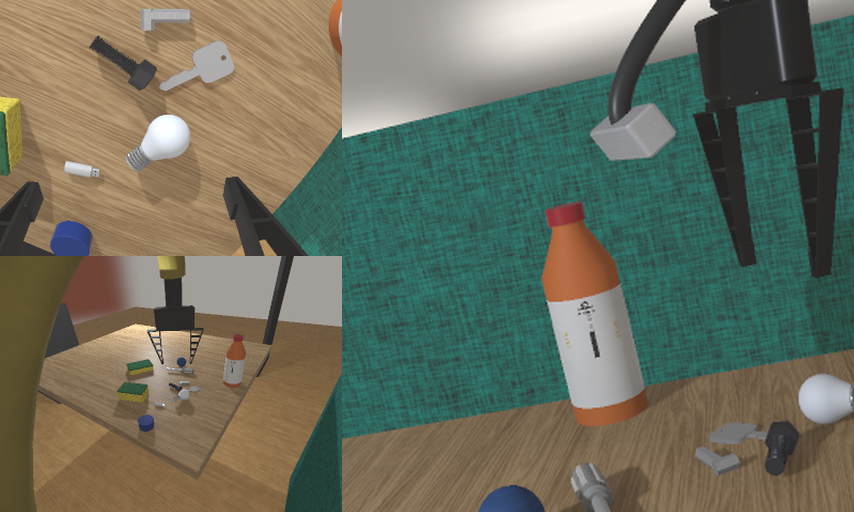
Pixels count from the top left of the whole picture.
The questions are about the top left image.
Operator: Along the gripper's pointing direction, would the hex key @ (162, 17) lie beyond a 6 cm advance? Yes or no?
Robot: yes
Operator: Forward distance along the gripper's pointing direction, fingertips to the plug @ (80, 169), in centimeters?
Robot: about 10.3 cm
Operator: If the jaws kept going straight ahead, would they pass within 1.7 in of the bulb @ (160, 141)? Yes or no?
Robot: yes
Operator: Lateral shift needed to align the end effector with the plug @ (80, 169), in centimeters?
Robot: 5.1 cm left
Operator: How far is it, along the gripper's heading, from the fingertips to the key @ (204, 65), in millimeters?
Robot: about 114 mm
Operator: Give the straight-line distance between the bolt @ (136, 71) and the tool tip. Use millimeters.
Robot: about 103 mm
